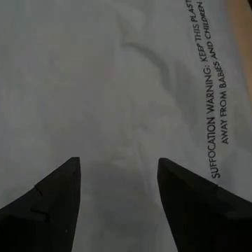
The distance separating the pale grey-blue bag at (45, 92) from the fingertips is 12cm.
